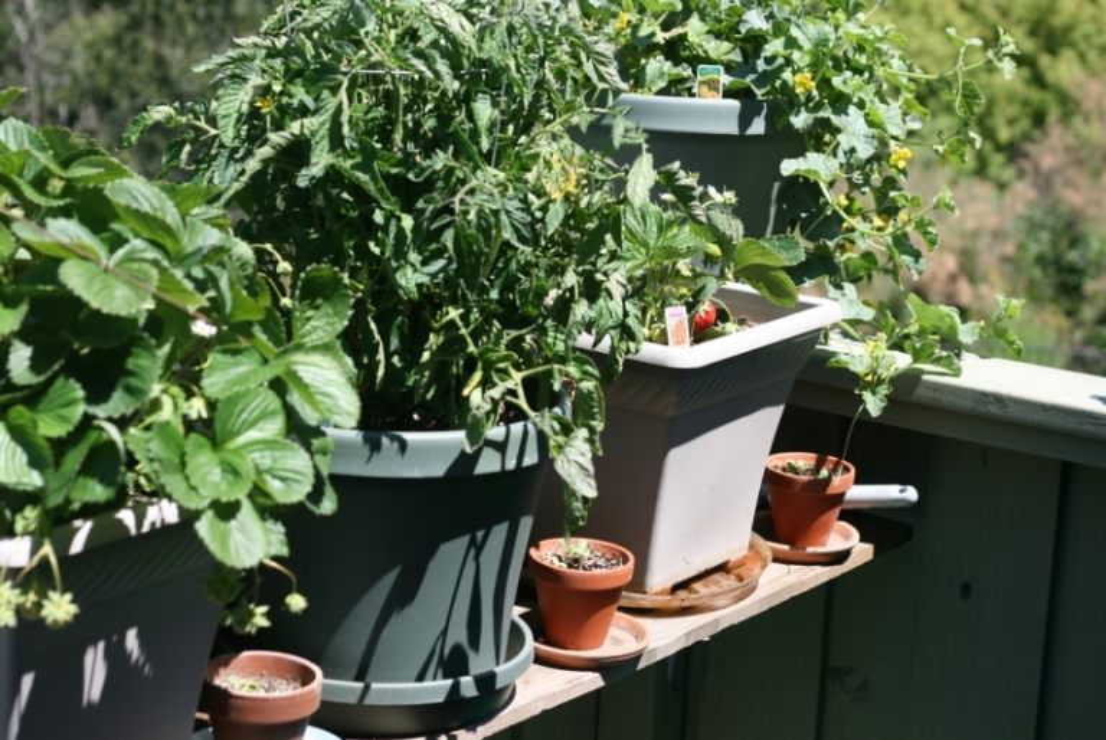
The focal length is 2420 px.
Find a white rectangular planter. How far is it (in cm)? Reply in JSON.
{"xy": [694, 441], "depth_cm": 265.3}
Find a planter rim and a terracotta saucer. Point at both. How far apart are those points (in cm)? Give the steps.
Planter rim: at (740, 340), depth ≈ 262.9 cm
Terracotta saucer: at (598, 657), depth ≈ 250.8 cm
Gap across the image ≈ 36.5 cm
Depth gap = 262.9 − 250.8 = 12.1 cm
Straight-line distance = √(gap across the image² + depth gap²) = √(36.5² + 12.1²) = 38.5 cm
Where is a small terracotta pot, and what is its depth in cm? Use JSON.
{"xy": [259, 704], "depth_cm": 218.1}
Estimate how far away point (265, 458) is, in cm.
197.2
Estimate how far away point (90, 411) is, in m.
1.92
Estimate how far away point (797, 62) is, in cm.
297.2
